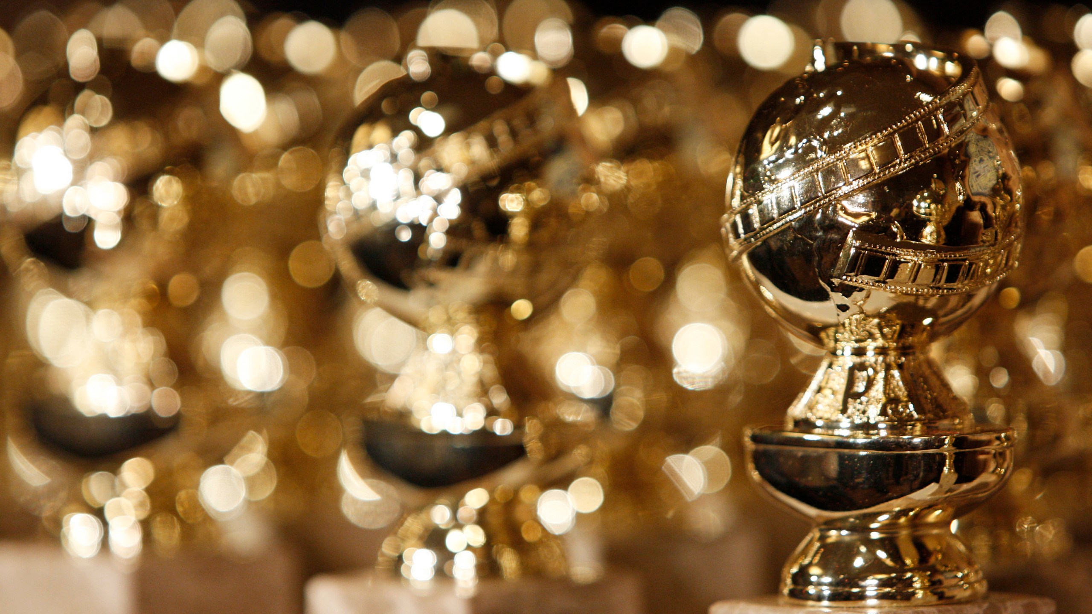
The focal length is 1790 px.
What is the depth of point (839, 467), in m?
0.480
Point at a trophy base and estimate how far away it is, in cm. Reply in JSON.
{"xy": [945, 609], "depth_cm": 47.5}
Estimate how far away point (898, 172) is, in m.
0.465
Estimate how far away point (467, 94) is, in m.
0.574
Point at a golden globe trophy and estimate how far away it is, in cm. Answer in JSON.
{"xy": [875, 296], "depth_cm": 47.6}
